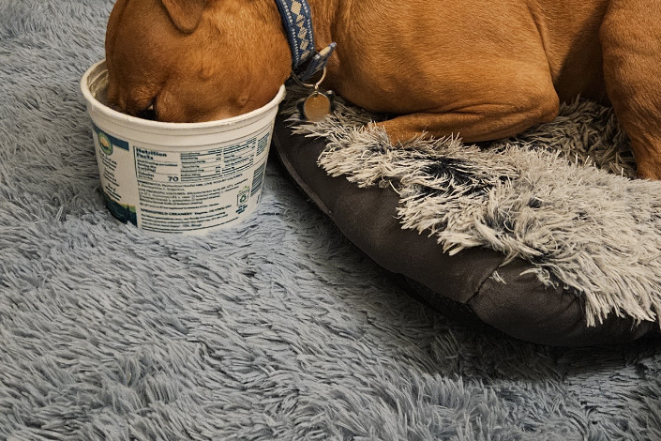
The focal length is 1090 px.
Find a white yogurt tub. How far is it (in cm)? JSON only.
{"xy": [178, 164], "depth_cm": 68.7}
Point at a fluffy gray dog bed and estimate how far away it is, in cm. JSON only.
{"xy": [578, 169], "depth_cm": 73.4}
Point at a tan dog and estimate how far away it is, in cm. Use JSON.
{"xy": [493, 22], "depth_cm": 76.4}
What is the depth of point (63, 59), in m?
0.925
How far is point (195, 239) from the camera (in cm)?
72.7
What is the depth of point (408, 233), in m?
0.663
